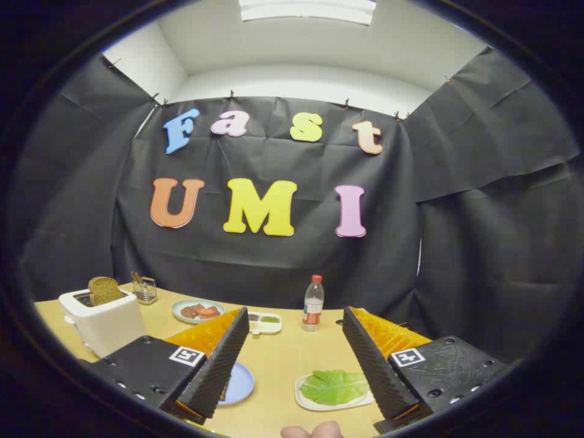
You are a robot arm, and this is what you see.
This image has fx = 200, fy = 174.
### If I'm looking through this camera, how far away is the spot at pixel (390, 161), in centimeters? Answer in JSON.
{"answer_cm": 105.0}

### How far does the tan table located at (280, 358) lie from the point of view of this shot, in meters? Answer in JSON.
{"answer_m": 0.367}

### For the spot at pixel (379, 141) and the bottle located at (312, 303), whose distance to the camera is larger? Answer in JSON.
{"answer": "spot at pixel (379, 141)"}

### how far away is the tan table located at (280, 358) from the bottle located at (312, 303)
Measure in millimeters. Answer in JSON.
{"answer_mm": 237}

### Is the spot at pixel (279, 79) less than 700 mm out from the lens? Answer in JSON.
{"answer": false}

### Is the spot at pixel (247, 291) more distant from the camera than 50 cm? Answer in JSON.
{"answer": true}

